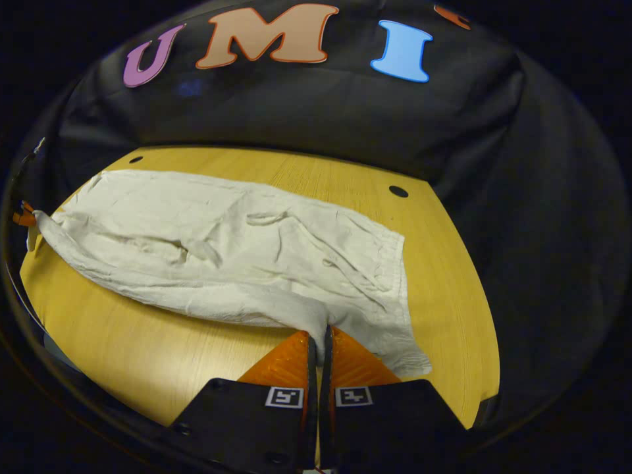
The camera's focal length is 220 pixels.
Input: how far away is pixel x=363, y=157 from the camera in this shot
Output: about 56.2 cm
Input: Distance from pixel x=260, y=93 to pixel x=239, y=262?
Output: about 49.1 cm
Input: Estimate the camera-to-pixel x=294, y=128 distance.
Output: about 50.3 cm
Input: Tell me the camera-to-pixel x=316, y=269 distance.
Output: about 27.7 cm
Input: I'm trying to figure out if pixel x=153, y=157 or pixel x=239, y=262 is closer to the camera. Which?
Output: pixel x=239, y=262
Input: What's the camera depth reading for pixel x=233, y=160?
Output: about 50.5 cm
